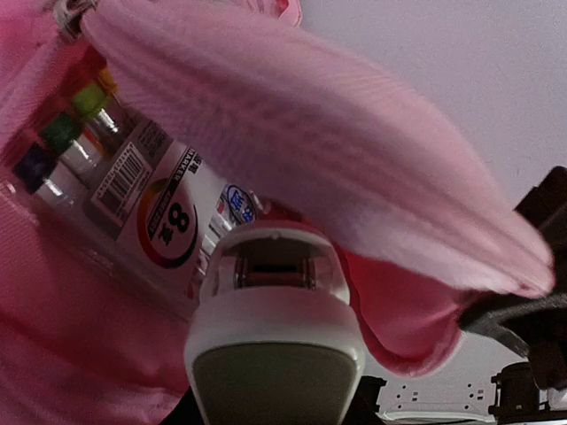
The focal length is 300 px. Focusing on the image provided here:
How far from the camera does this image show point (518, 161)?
1.367ft

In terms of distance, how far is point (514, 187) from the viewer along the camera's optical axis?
42.9 cm

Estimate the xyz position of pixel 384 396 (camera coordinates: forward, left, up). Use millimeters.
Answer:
(412, -180, -314)

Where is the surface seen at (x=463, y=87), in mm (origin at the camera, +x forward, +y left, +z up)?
(443, -340, 216)

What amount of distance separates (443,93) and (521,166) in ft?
0.651

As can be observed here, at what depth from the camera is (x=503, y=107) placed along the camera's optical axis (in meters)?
0.413

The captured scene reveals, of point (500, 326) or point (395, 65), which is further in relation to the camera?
point (395, 65)

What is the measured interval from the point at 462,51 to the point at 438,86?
0.279ft

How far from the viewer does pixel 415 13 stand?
45.0cm

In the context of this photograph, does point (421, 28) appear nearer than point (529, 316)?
No

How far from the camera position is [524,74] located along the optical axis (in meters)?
0.377

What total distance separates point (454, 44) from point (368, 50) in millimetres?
170

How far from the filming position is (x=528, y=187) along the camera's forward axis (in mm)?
414

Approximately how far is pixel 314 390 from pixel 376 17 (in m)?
0.624

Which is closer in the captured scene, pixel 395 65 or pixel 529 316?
pixel 529 316

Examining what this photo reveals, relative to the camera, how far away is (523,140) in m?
0.406

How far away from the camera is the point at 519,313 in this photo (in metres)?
0.069

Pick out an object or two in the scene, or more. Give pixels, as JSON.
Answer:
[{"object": "marker pack", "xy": [168, 221]}]
